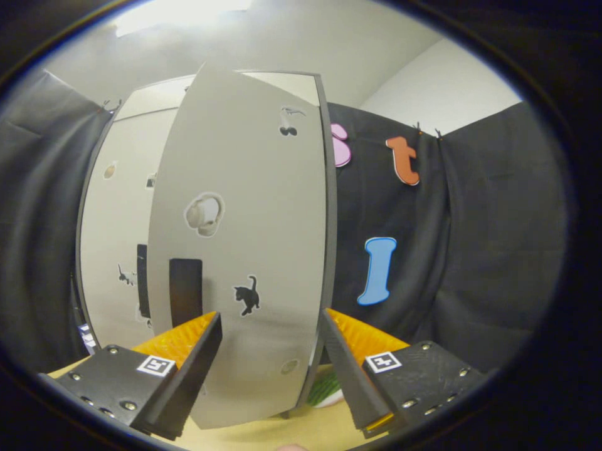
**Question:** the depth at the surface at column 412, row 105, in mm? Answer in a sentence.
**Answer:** In camera coordinates, the surface at column 412, row 105 has a depth of 1111mm.

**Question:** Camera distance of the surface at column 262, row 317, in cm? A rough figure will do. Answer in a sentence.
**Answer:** In camera coordinates, the surface at column 262, row 317 has a depth of 25cm.

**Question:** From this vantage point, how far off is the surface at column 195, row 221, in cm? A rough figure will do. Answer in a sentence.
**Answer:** In this image, the depth of the surface at column 195, row 221 is roughly 20cm.

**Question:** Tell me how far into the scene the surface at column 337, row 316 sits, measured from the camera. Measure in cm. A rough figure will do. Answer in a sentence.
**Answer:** The surface at column 337, row 316 is at a depth of 14cm.

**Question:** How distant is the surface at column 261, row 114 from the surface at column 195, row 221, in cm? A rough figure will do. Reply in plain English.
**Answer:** Straight-line distance, the surface at column 195, row 221 to the surface at column 261, row 114: 21cm.

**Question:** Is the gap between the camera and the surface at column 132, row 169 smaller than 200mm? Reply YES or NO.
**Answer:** NO

